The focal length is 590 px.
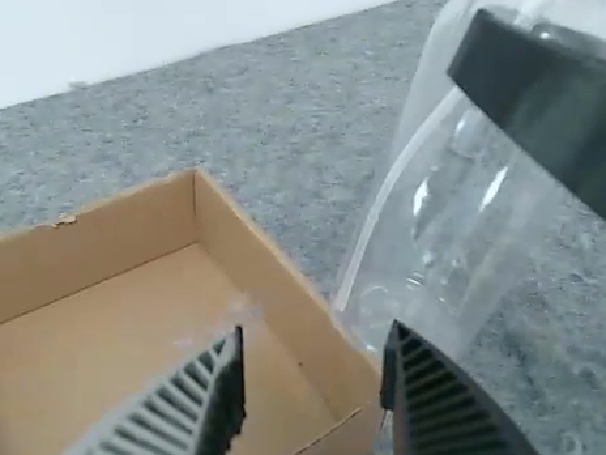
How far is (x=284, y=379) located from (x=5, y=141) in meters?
0.266

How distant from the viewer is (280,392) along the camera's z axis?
0.270 meters

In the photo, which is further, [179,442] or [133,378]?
[133,378]

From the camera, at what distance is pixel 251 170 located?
0.394 metres

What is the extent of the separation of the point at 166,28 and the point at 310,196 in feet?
0.670

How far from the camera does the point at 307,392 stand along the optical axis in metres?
0.270

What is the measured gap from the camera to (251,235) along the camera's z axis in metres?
0.277

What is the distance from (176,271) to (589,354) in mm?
220

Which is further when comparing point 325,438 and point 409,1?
point 409,1

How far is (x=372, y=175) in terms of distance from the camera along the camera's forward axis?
39.8 cm

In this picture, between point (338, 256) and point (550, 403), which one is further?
point (338, 256)

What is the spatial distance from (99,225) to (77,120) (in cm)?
16.5

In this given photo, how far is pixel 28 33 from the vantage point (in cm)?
41.7

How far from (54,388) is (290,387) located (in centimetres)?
10.7

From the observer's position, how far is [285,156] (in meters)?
0.408

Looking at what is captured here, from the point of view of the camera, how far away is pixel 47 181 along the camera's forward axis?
0.377m

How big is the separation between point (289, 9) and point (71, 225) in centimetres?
33.6

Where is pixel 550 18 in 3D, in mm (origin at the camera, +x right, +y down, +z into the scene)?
(46, -39, 111)

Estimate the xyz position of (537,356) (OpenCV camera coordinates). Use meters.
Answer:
(0.119, 0.065, 0.297)

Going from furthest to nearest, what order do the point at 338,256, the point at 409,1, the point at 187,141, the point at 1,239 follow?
1. the point at 409,1
2. the point at 187,141
3. the point at 338,256
4. the point at 1,239

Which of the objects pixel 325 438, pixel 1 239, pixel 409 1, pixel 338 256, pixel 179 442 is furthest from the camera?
pixel 409 1

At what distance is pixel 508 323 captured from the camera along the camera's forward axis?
12.24 inches

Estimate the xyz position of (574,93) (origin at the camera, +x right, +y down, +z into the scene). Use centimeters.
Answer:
(3.9, -1.9, 8.5)
